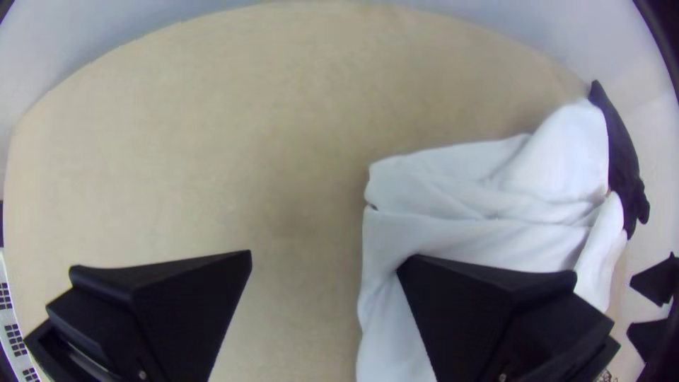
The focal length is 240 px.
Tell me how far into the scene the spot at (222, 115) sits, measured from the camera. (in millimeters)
151 mm

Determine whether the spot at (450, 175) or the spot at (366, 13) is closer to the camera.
the spot at (450, 175)

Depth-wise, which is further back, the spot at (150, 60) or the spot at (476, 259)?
the spot at (150, 60)

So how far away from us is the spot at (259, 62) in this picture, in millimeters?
160 mm

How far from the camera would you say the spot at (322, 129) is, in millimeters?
154 mm

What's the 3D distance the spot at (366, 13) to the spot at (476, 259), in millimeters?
218 mm

